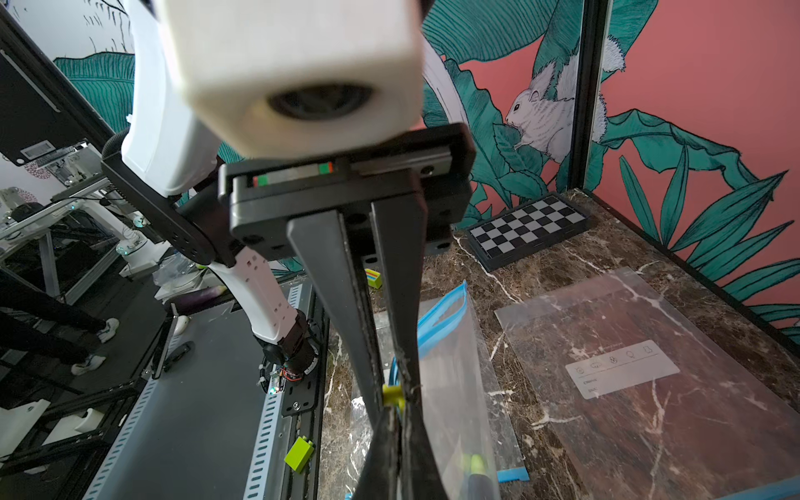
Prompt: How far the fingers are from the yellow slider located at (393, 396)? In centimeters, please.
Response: Distance is 0.7 centimeters.

